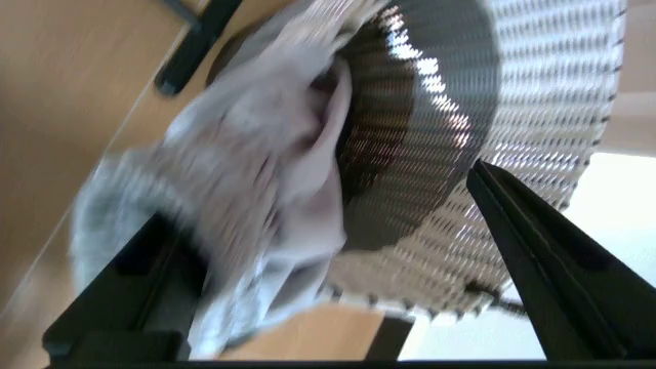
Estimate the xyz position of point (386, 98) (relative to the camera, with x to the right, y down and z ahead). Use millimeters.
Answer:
(123, -177, 674)

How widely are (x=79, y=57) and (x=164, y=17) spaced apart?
129 mm

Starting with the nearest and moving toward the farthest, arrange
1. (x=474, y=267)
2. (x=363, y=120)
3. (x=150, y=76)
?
(x=474, y=267)
(x=150, y=76)
(x=363, y=120)

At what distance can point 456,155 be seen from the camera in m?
0.551

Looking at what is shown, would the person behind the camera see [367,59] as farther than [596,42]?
Yes

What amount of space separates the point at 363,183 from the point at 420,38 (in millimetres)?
275

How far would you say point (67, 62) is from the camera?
17.47 inches

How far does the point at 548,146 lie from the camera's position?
0.465m

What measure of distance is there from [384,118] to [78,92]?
0.519 m

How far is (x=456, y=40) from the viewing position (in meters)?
0.544

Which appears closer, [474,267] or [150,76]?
[474,267]

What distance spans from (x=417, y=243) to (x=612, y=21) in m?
0.377

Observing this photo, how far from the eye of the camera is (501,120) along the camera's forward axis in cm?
53.0

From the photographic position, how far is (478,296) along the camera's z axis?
310 millimetres

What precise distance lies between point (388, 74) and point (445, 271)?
0.420 m

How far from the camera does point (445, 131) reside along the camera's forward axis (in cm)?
58.3

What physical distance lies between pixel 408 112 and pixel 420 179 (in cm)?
16.2

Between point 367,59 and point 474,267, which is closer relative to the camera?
point 474,267

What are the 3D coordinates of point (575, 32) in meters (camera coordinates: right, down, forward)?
(0.337, -0.208, 0.443)

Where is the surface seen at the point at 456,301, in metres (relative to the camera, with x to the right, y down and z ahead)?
(0.120, 0.107, 0.304)

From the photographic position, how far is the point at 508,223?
12.2 cm

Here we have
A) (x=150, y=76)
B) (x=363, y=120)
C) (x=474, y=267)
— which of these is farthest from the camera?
(x=363, y=120)

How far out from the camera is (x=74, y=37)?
17.27 inches
